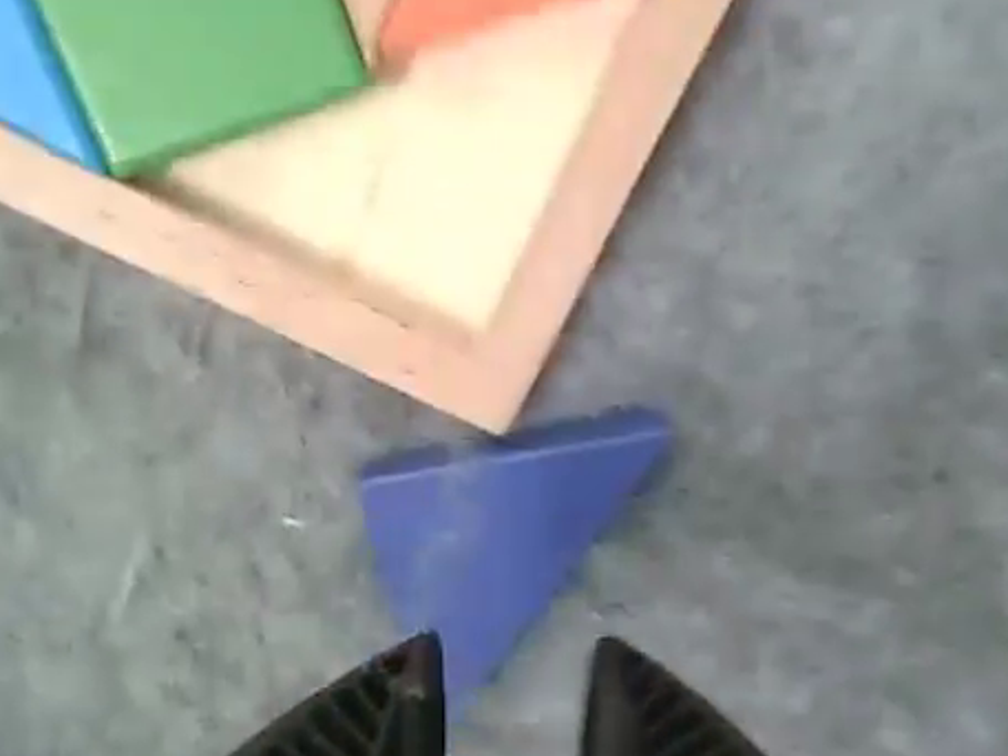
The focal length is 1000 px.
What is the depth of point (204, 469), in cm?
15.8
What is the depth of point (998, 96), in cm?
13.7
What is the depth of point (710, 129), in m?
0.139
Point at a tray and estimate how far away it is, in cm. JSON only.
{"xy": [591, 233], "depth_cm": 13.6}
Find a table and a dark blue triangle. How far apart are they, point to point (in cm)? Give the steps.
Table: pixel (947, 421), depth ≈ 15.5 cm
Dark blue triangle: pixel (498, 522), depth ≈ 15.4 cm
Gap in the image plane ≈ 7.1 cm
Depth gap = 15.5 − 15.4 = 0.1 cm
Distance = √(gap in the image plane² + depth gap²) = √(7.1² + 0.1²) = 7.1 cm
